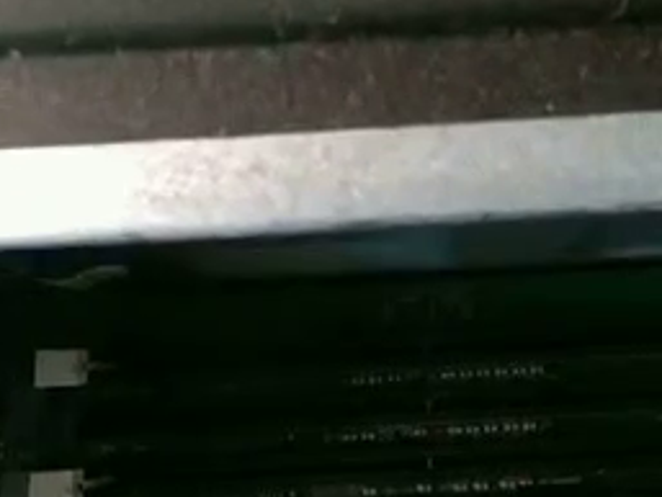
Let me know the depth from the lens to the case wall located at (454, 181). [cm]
5.2 cm from the camera.

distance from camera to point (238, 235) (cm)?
Approximately 5.4 cm.

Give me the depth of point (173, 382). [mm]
Close to 202 mm.

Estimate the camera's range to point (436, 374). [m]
Around 0.197 m.

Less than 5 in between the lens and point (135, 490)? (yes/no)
no

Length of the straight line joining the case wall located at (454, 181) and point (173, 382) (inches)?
Close to 6.2 in.

